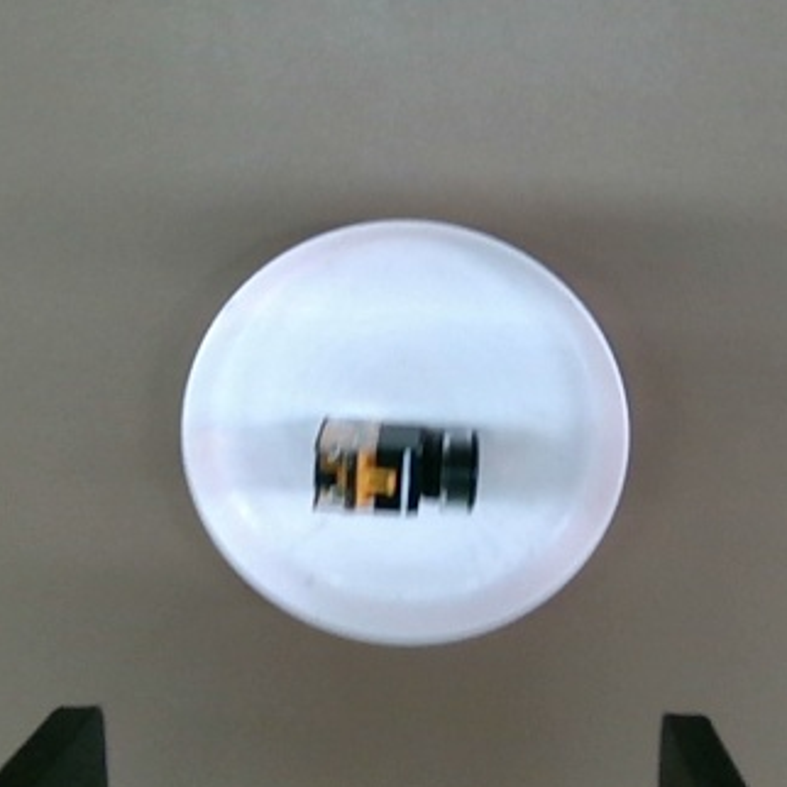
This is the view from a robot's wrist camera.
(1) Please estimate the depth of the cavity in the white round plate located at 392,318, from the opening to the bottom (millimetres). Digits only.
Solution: 15
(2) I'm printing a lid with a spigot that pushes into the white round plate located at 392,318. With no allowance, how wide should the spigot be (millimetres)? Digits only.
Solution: 172
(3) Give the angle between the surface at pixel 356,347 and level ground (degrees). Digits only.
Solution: 2
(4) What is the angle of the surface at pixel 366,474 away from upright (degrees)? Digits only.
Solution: 83
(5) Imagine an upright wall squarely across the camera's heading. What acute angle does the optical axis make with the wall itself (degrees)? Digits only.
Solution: 16
